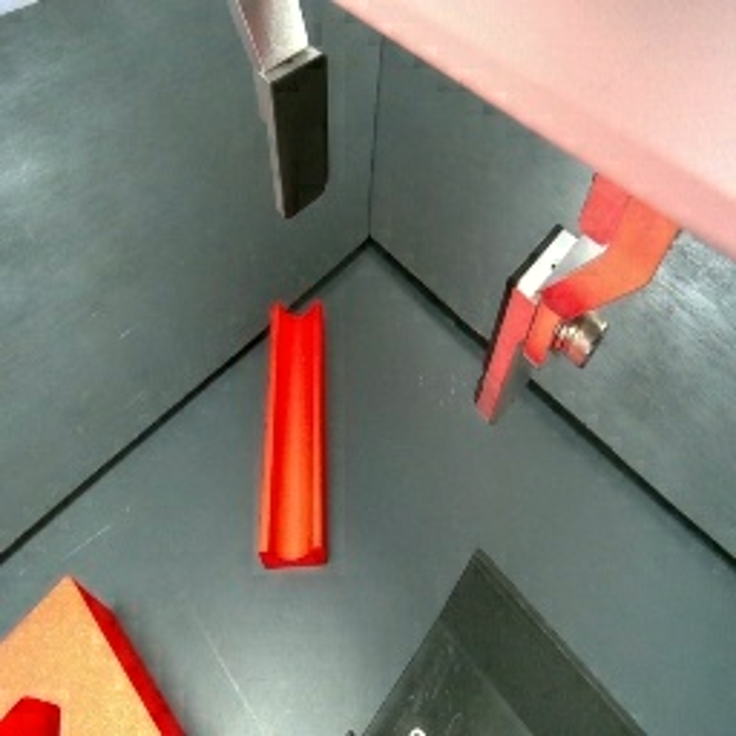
(1) Depth estimate for point (30, 90), please.
A: 17cm B: 27cm
Solution: B
(2) How far is point (47, 41) located from point (605, 447)?
A: 10cm B: 42cm C: 20cm D: 87cm
Solution: B
(3) How far back from the lens is point (605, 447)?
A: 32cm B: 16cm
Solution: A
(4) What's the straight distance from point (30, 90) over to point (274, 481)?
A: 24cm B: 12cm
Solution: A
(5) Let me know the depth of point (731, 490).
A: 48cm B: 16cm C: 28cm
Solution: C
(6) Say the depth of point (317, 616).
A: 16cm B: 27cm
Solution: B
